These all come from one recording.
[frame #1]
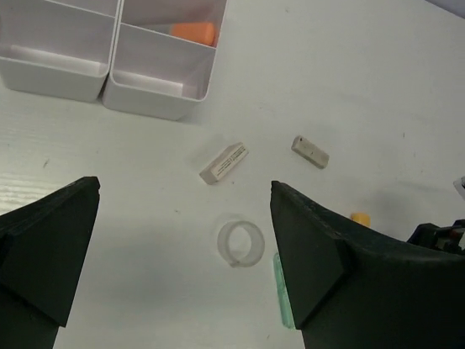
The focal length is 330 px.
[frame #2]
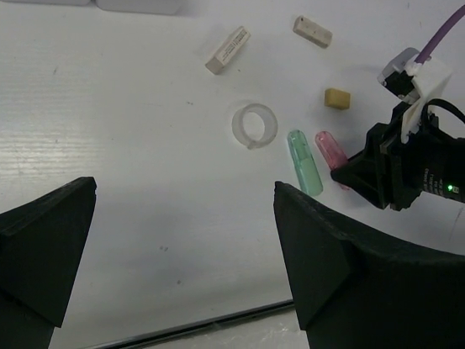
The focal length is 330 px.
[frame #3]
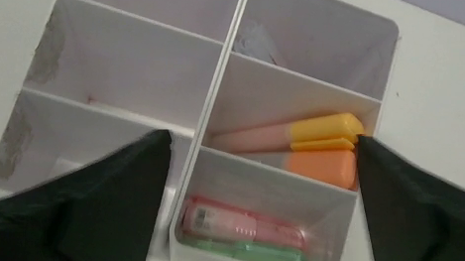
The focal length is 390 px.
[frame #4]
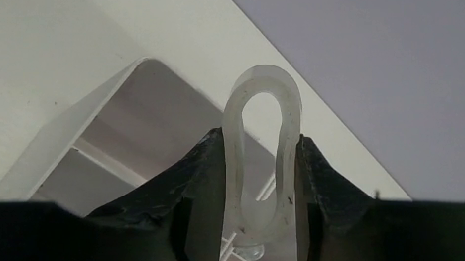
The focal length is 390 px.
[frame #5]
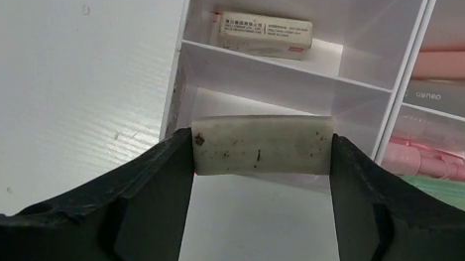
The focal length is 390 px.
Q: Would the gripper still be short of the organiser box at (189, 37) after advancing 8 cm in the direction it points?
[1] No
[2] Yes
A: 1
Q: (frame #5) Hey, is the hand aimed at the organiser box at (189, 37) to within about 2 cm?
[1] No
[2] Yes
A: 1
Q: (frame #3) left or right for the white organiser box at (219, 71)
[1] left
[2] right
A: 1
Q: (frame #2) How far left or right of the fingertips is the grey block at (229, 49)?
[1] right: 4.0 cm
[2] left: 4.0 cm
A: 1
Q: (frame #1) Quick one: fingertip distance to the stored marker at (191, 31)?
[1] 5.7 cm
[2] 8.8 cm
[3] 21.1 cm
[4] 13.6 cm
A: 3
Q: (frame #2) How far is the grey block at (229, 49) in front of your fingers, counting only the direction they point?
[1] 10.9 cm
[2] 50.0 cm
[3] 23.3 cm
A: 3
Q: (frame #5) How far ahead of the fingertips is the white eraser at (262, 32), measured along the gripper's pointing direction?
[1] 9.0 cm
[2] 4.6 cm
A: 1
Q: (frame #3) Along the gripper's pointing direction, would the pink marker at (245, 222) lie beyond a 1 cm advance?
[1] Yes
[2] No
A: 1
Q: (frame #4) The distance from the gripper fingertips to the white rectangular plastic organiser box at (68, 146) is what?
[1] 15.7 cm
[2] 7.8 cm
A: 2
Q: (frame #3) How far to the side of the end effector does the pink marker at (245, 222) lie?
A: left: 1.5 cm
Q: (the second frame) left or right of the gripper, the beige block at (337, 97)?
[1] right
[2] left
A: 1
